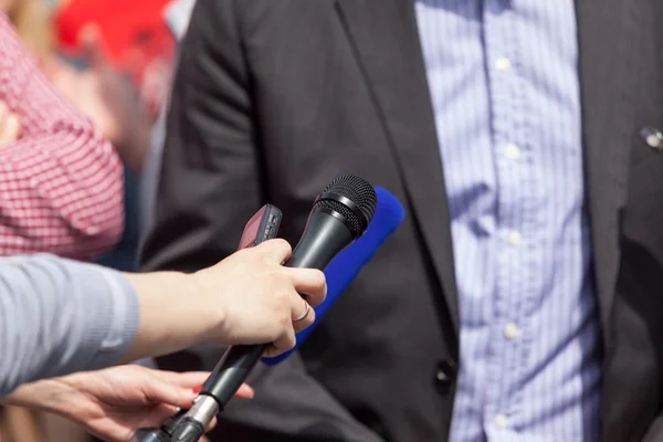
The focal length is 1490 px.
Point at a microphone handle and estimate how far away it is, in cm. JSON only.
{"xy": [304, 255], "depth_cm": 120.5}
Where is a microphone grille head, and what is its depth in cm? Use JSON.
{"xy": [356, 201], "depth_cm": 124.2}
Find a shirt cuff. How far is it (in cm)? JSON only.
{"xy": [113, 322], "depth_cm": 107.8}
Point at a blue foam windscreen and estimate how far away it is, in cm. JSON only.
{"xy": [353, 260], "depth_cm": 136.5}
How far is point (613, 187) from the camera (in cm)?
157.2
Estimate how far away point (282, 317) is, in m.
1.17
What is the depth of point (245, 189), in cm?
161.6
